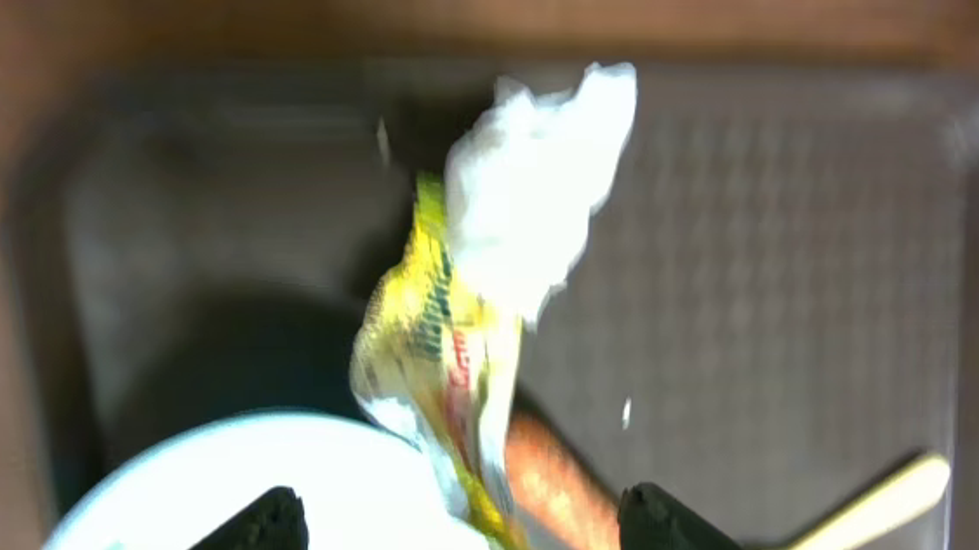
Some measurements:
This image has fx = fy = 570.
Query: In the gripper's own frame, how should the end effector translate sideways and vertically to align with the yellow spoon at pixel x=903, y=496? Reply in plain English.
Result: In the gripper's own frame, pointing the fingers straight at the yellow spoon at pixel x=903, y=496 calls for a shift of 22.3 cm right and 13.1 cm down.
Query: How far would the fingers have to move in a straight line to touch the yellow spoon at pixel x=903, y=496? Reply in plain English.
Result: The gap from the gripper tips to the yellow spoon at pixel x=903, y=496 is around 29.4 cm.
